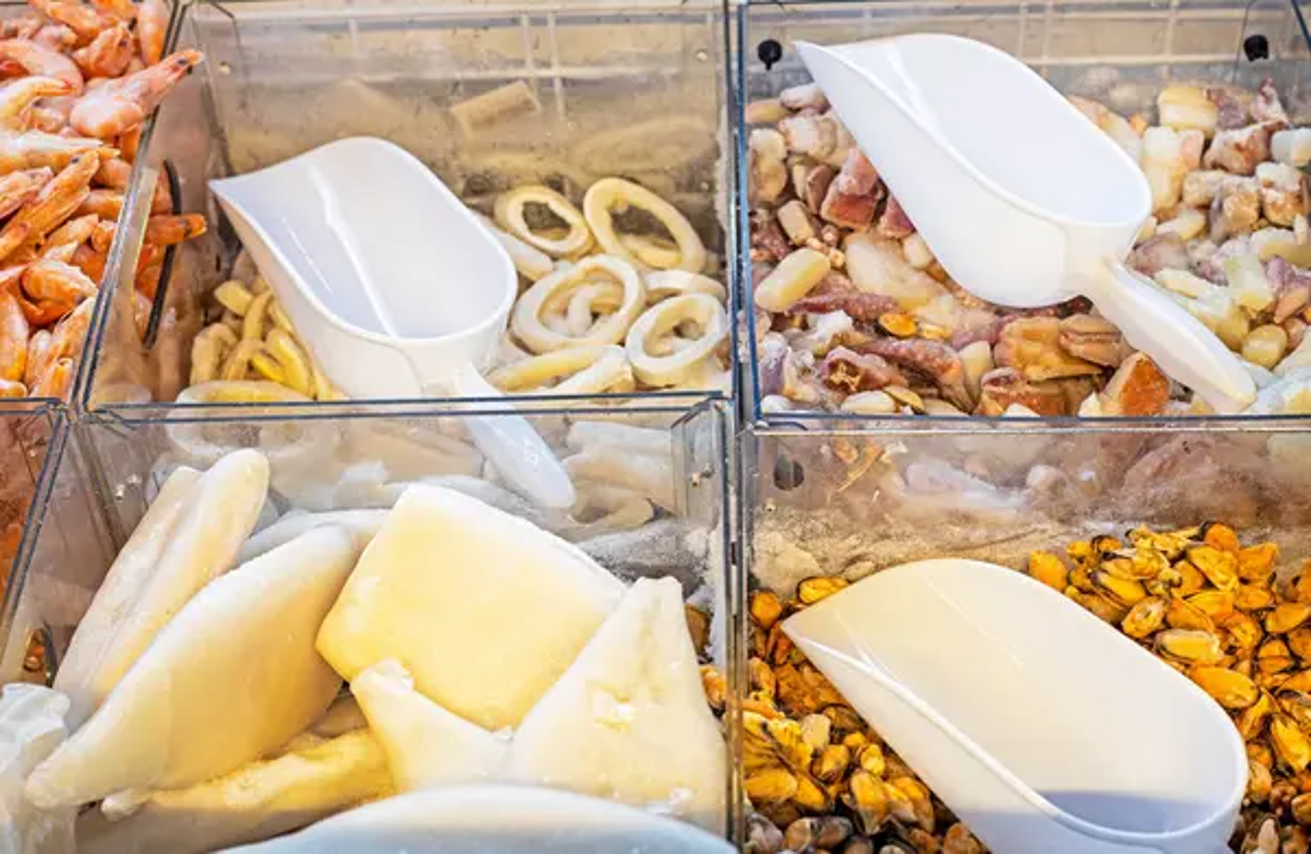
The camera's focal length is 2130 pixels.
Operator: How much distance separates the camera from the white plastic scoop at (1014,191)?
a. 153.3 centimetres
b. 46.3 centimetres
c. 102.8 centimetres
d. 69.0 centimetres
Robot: c
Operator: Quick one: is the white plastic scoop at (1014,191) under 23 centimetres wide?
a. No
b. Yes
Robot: b
